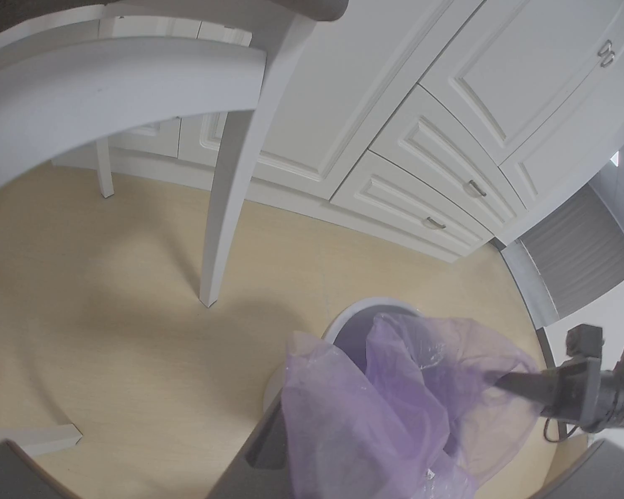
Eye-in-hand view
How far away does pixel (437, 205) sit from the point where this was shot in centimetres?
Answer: Approximately 64.5 cm.
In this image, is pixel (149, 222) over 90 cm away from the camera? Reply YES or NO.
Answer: NO.
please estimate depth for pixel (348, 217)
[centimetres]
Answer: Approximately 67.7 cm.
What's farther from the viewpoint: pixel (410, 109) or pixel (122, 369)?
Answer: Pixel (410, 109).
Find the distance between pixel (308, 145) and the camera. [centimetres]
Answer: Approximately 46.9 cm.
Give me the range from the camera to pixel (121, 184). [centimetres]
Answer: Approximately 42.3 cm.
